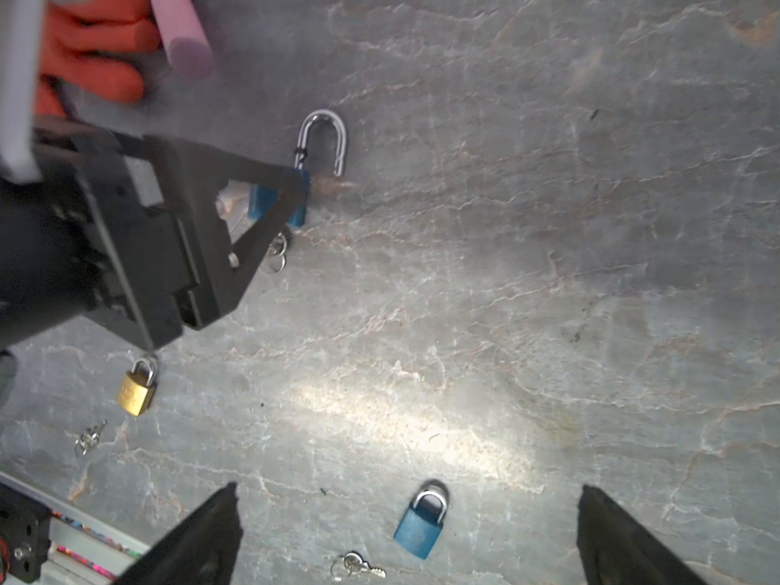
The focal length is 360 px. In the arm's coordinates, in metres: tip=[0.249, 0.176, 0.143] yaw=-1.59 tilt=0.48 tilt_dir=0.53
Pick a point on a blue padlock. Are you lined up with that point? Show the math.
Blue padlock: at (421, 524)
Where the gripper would land: (458, 377)
Offset right in the image: about -0.022 m
Offset up in the image: about -0.087 m
Image right, in the arm's axes = (cos(yaw), sin(yaw)) = (cos(-1.59), sin(-1.59)) = (-0.019, -1.000)
Image up, in the arm's axes = (-sin(yaw), cos(yaw)) = (1.000, -0.019)
Move = offset right * image right + offset up * image up = -0.022 * (-0.019, -1.000) + (-0.087) * (1.000, -0.019) = (-0.087, 0.024) m
Target = tip + move = (0.249, 0.176) + (-0.087, 0.024) = (0.162, 0.200) m
Distance to move = sqrt((-0.087)^2 + 0.024^2) = 0.090 m
Lined up (within 0.02 m)? 0.090 >= 0.02, so no
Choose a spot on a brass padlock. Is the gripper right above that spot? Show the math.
Brass padlock: at (138, 385)
Where the gripper would land: (458, 377)
Offset right in the image: about -0.248 m
Offset up in the image: about -0.021 m
Image right, in the arm's axes = (cos(yaw), sin(yaw)) = (cos(-1.59), sin(-1.59)) = (-0.019, -1.000)
Image up, in the arm's axes = (-sin(yaw), cos(yaw)) = (1.000, -0.019)
Move = offset right * image right + offset up * image up = -0.248 * (-0.019, -1.000) + (-0.021) * (1.000, -0.019) = (-0.016, 0.248) m
Target = tip + move = (0.249, 0.176) + (-0.016, 0.248) = (0.233, 0.424) m
Distance to move = sqrt((-0.016)^2 + 0.248^2) = 0.249 m
Lined up (within 0.02 m)? 0.249 >= 0.02, so no
